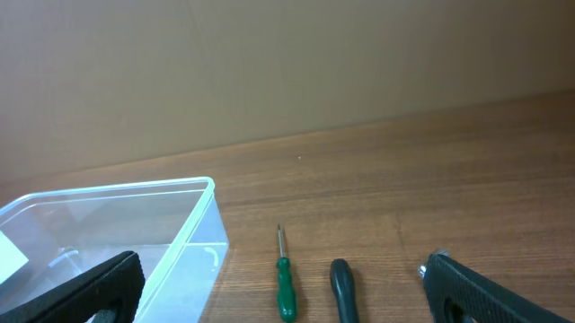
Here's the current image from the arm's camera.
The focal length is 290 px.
- how far to strafe and how far to raise or lower to aim at the green screwdriver @ (286, 292)
- Right by 0 millimeters and down by 163 millimeters
- how much to nudge the hand left or right for the black-handled screwdriver @ (340, 272)
- Right by 54 millimeters
- Robot self-check: advance 200 millimeters in gripper direction; still short of the black-handled screwdriver @ (340, 272)?
- No
- how much further forward from the gripper tips to the green screwdriver @ (286, 292)
- 131 millimeters
- In the robot's wrist image, does the tool tip move up or down to aim at the black-handled screwdriver @ (340, 272)?
- Down
